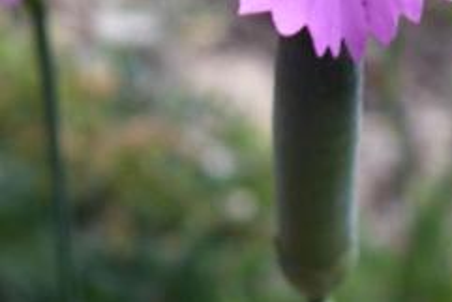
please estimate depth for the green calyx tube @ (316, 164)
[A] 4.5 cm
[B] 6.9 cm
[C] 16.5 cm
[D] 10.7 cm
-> [D]
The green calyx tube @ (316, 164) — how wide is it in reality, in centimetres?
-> 0.5 cm
